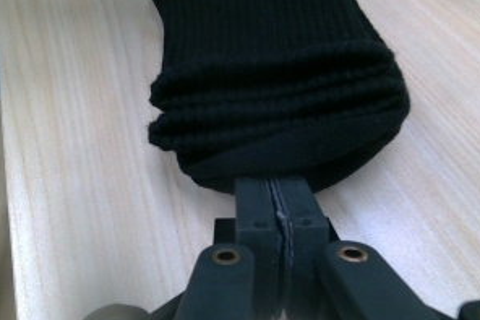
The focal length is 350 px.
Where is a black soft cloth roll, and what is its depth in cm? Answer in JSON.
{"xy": [281, 96], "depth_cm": 9.8}
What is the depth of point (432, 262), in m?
0.10
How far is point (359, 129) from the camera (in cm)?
9.1
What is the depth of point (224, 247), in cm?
7.1
